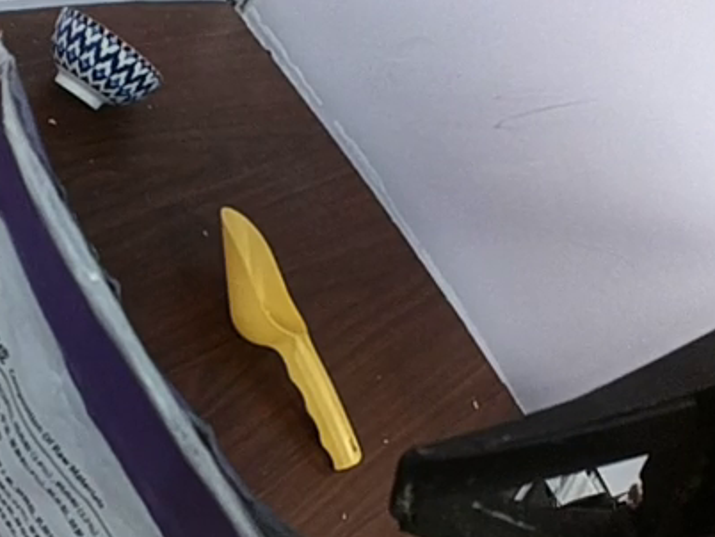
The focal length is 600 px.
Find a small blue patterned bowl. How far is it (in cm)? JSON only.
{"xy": [104, 72], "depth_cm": 42.9}
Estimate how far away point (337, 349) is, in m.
0.548
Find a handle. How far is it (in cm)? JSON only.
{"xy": [305, 365], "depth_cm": 47.1}
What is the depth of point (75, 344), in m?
0.113
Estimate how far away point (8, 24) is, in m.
0.473
